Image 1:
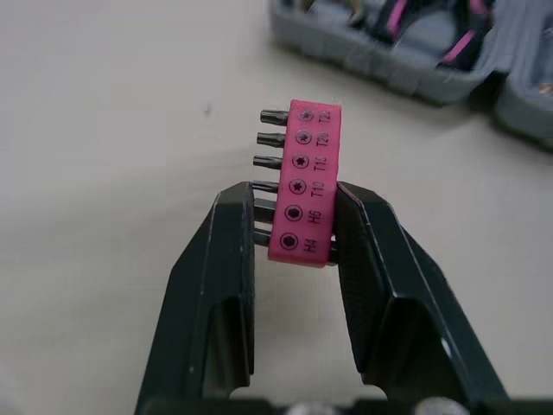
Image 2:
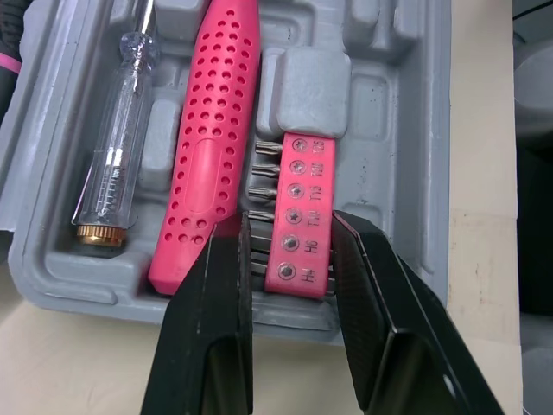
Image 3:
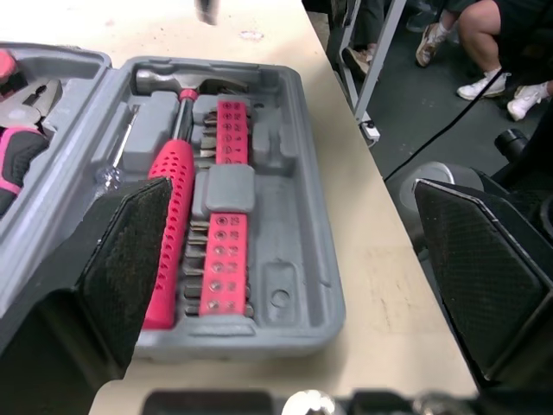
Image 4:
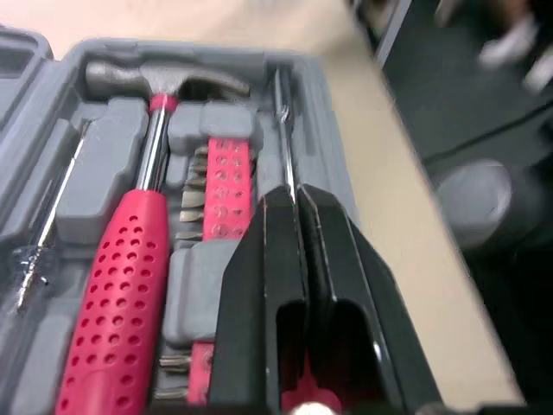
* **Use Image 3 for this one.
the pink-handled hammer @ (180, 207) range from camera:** 154mm
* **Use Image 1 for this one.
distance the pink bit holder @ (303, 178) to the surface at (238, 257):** 39mm
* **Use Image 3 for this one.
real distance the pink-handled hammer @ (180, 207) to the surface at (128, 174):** 47mm
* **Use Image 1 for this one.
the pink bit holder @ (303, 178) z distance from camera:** 96mm
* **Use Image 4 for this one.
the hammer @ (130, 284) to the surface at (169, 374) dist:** 28mm
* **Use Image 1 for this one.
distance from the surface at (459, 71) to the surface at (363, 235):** 137mm
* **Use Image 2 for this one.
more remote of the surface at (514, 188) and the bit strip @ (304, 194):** the surface at (514, 188)
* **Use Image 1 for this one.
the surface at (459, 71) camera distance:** 162mm
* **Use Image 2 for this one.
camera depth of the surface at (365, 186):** 116mm
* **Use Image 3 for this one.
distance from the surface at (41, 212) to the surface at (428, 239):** 143mm
